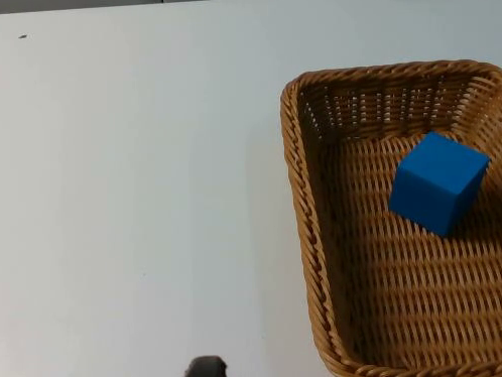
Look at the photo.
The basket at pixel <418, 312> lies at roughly 17.8 in from the camera.
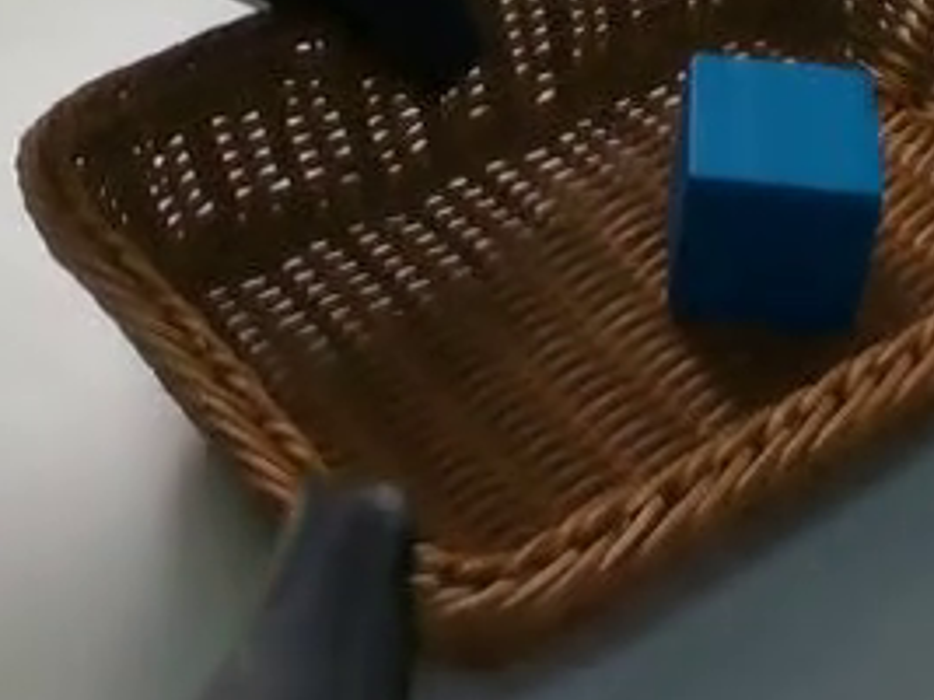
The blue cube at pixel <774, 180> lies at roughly 21.6 in from the camera.
